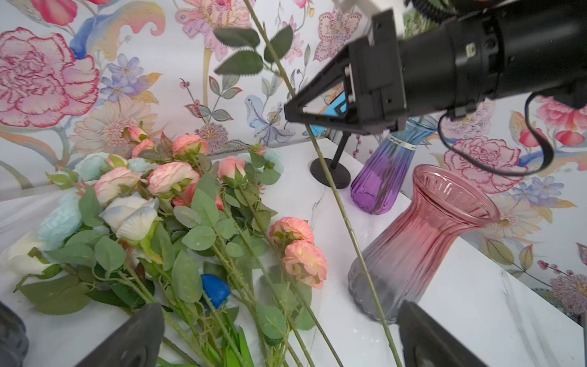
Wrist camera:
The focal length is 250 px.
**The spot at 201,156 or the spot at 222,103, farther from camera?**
The spot at 222,103 is more distant.

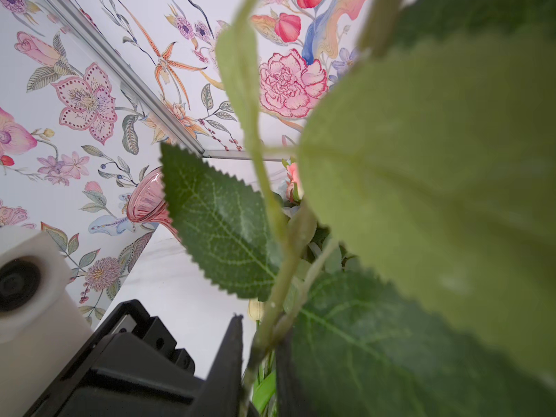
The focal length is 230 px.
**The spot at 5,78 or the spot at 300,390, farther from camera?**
The spot at 5,78 is more distant.

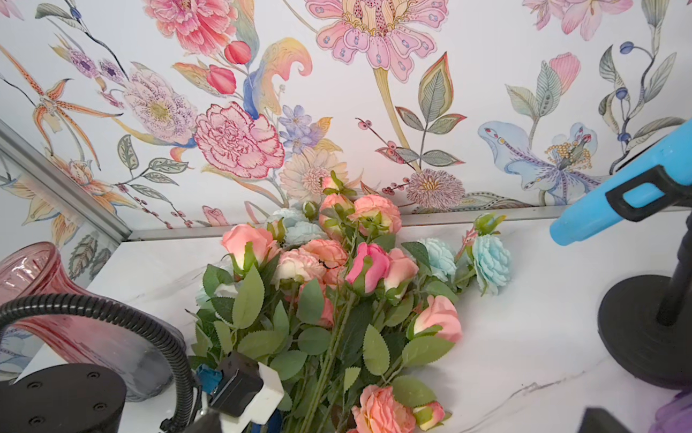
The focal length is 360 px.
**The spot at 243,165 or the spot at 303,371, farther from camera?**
The spot at 243,165 is more distant.

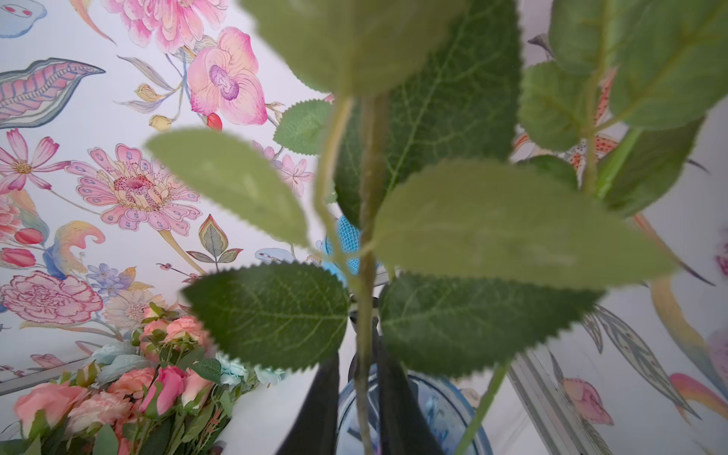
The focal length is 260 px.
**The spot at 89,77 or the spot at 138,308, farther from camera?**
The spot at 138,308 is more distant.

